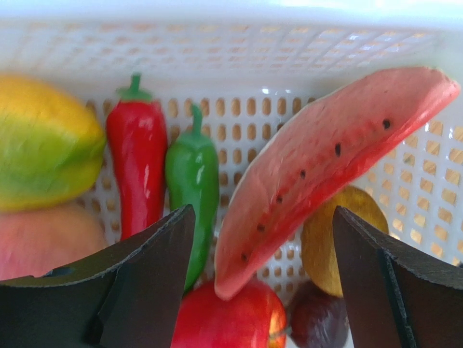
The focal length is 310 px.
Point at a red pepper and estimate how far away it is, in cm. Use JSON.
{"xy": [134, 159], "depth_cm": 17.4}
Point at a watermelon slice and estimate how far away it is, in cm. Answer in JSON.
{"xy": [315, 167], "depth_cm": 14.9}
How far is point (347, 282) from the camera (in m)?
0.123
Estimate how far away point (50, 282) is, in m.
0.062
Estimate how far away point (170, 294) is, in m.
0.111
